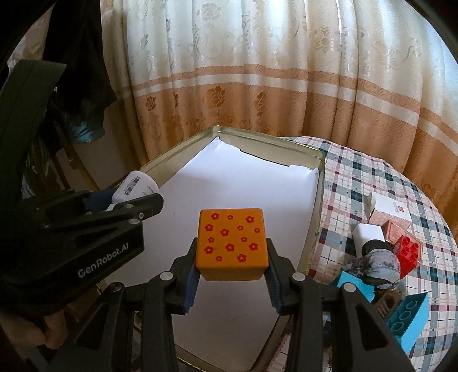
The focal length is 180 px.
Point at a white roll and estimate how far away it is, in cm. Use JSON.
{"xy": [369, 233], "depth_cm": 15.0}
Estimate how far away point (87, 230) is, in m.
0.064
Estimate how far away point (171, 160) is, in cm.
23.1
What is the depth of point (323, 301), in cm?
6.2
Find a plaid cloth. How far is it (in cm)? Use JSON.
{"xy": [369, 177], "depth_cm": 26.3}
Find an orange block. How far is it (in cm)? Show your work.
Position in the image: (232, 243)
Opposite edges: (197, 244), (266, 244)
Apparent span = 266 - 197 = 69 px
Actual span ≈ 3.9 cm
Depth = focal length · actual span / apparent span = 180 · 3.9 / 69 = 10.2 cm
